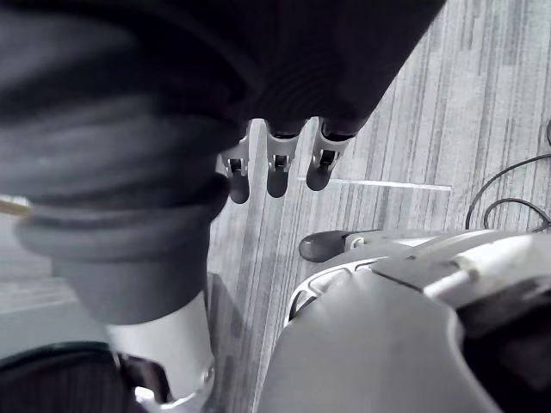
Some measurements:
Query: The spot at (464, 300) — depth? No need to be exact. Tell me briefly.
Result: It's about 8 cm away.
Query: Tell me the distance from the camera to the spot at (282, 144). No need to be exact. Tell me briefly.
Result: 14 cm or so.
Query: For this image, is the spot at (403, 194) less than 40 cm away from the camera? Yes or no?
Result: no
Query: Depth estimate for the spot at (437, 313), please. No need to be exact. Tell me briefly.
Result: Roughly 8 cm from the viewpoint.
